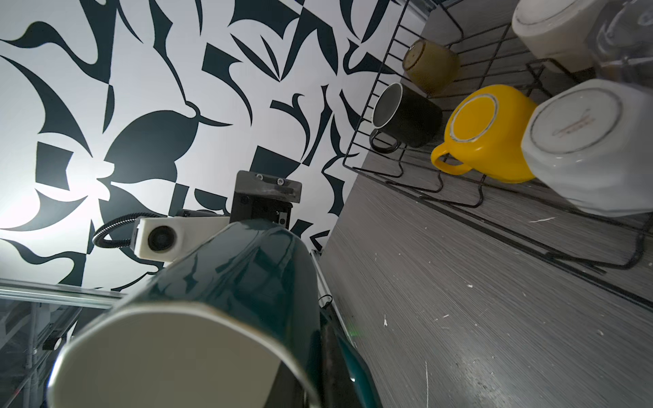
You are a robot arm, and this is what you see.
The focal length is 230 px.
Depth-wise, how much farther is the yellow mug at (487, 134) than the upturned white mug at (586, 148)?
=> Close to 7.2 centimetres.
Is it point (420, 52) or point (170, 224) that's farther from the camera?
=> Point (420, 52) is further away.
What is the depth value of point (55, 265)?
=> 58.0 centimetres from the camera.
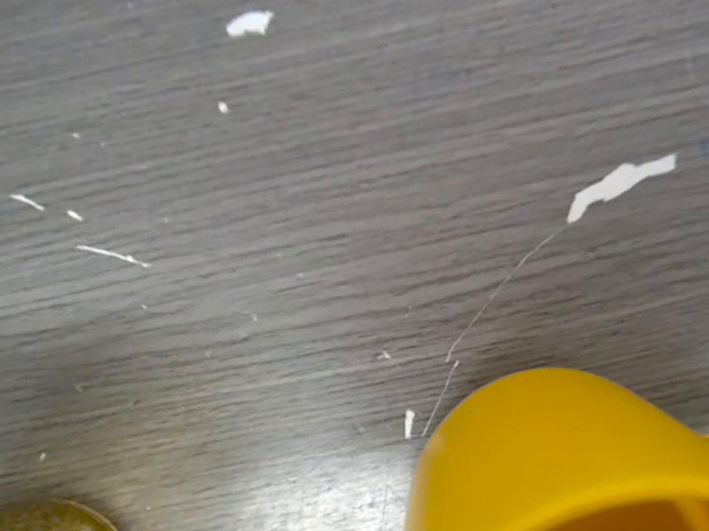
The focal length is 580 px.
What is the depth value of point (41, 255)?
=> 18.7 centimetres from the camera.
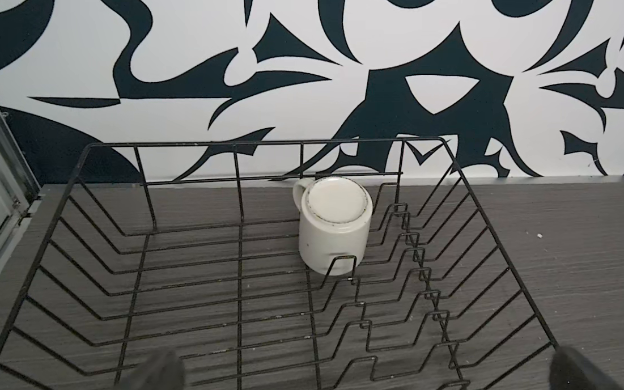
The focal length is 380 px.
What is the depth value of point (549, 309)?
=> 49.1 centimetres from the camera.
